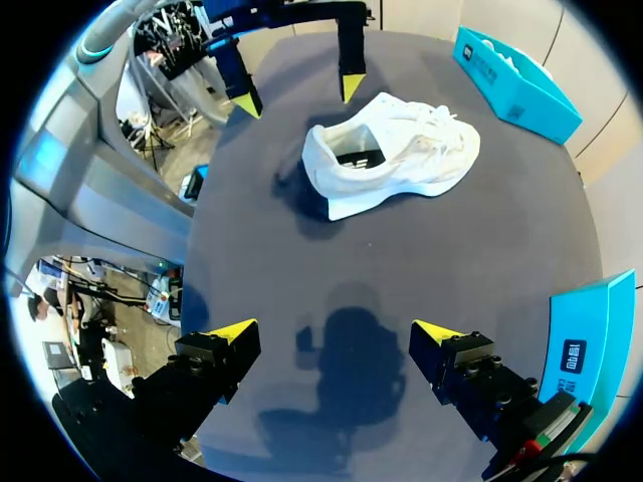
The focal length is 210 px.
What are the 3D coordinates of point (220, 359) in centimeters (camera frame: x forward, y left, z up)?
(6.6, 4.6, -4.5)

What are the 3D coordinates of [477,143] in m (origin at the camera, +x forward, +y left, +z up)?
(0.243, -0.219, 0.160)

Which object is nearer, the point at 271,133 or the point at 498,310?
the point at 498,310

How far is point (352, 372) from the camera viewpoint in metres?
0.237

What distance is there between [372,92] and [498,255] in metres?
0.397

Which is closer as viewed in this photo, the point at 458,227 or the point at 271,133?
the point at 458,227

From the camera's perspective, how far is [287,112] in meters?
0.364

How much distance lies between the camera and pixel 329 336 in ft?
0.828

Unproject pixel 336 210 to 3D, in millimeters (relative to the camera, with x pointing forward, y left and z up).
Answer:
(283, -1, 49)

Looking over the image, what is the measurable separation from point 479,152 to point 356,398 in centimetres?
45.4

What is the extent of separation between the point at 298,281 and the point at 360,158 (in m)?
0.185

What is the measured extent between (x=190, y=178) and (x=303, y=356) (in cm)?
106.4

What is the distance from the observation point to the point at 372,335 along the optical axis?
247mm

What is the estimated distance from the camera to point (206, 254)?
30.1cm

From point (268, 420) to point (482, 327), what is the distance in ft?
1.111

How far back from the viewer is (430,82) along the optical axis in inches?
14.28

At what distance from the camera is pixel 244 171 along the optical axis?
33.4 cm

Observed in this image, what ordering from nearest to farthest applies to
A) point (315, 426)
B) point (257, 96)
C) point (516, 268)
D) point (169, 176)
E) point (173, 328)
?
point (257, 96)
point (315, 426)
point (516, 268)
point (173, 328)
point (169, 176)

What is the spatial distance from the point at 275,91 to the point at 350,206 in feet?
1.234

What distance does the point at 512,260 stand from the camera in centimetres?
24.6

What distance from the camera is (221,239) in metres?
0.304

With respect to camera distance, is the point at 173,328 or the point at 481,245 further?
the point at 173,328

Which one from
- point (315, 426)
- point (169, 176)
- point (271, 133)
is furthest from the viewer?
point (169, 176)
